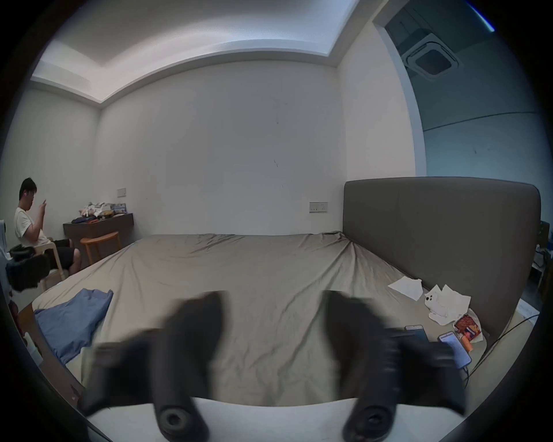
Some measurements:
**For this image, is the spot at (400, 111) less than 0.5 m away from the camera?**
No

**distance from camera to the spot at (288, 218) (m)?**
1.490 m

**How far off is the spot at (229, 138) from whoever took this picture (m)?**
1.326 m

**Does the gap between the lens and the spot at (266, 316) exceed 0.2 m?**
Yes

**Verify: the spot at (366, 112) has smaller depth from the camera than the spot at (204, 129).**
Yes

